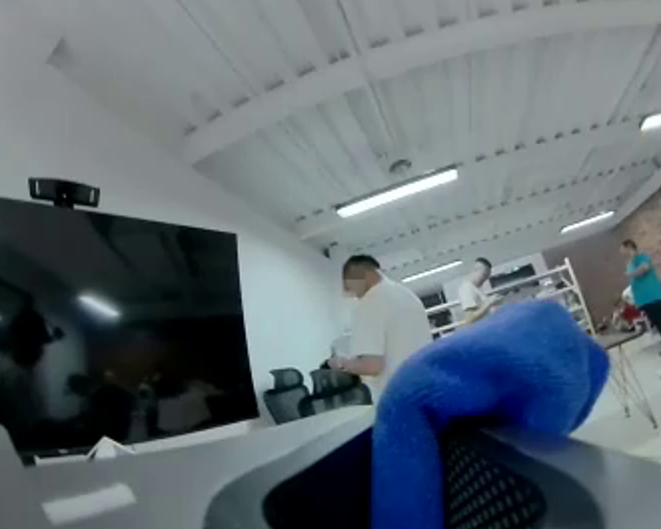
Of the point at [146, 180] and the point at [530, 368], the more distant from the viewpoint is the point at [146, 180].
The Euclidean distance from the cloth @ [410, 490] to the point at [146, 180] measures 2.25 metres.
The cloth @ [410, 490] has a depth from the camera of 0.07 metres.
The photo places the point at [476, 48] at a depth of 1.53 metres.
The camera is separated from the point at [634, 154] by 2.84 metres.
